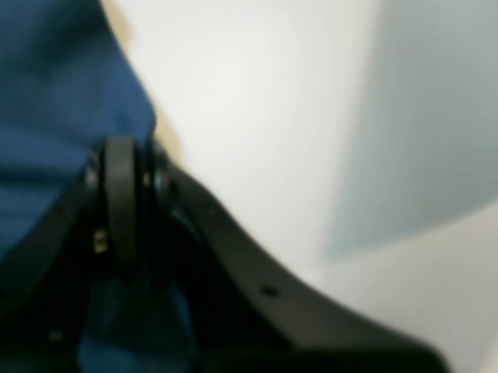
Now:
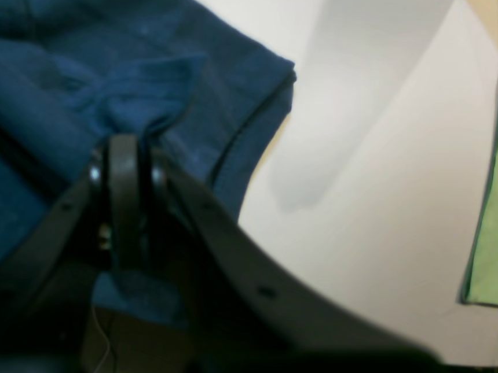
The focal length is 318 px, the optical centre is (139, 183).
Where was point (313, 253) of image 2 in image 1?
out of view
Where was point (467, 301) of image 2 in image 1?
out of view
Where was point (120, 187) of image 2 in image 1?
moved
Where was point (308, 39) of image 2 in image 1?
out of view
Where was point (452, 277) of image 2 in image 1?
out of view
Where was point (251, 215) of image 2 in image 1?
out of view
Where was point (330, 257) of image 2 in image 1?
out of view
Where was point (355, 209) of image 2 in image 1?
out of view
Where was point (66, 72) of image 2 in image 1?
out of view
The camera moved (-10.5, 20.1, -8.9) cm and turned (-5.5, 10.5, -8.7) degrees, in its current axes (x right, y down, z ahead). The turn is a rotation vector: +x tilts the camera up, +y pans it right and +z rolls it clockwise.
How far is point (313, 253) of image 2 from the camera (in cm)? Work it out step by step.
In image 1: out of view, so can't triangulate
Depth ≈ 25.4 cm
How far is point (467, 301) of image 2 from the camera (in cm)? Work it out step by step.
In image 1: out of view, so can't triangulate
Depth ≈ 31.7 cm
